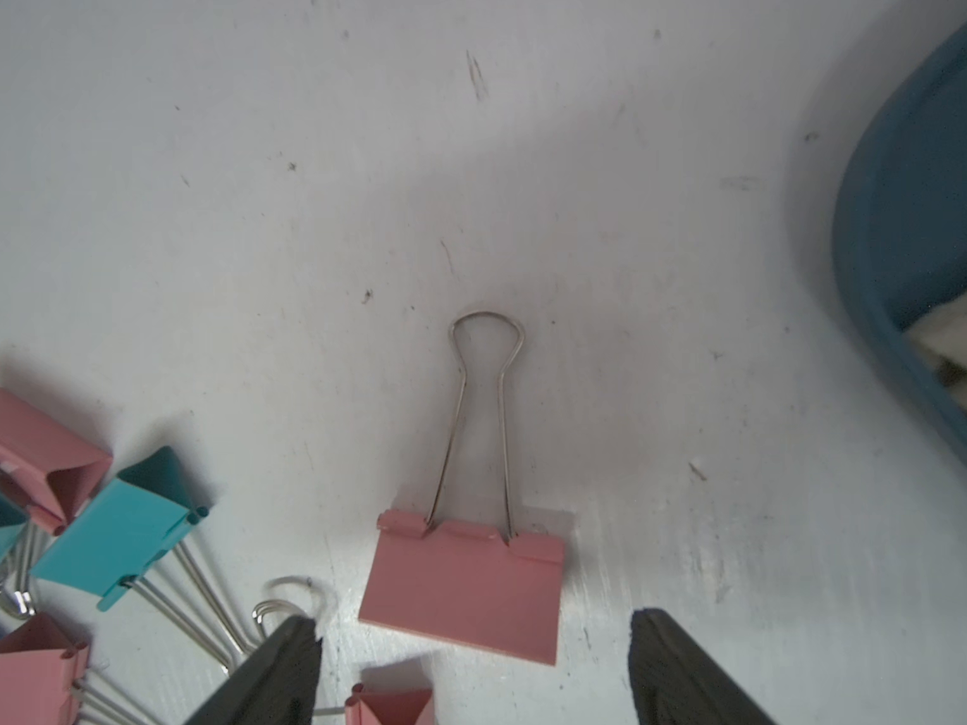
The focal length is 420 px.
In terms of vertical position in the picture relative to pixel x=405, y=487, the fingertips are further down.
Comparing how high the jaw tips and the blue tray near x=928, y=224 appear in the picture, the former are lower.
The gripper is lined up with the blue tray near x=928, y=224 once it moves 9.7 cm to the right and 7.6 cm up.
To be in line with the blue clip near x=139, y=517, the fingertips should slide 9.3 cm to the left.
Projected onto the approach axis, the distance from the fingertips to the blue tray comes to 3.2 cm.
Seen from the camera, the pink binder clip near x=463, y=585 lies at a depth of 10.6 cm.
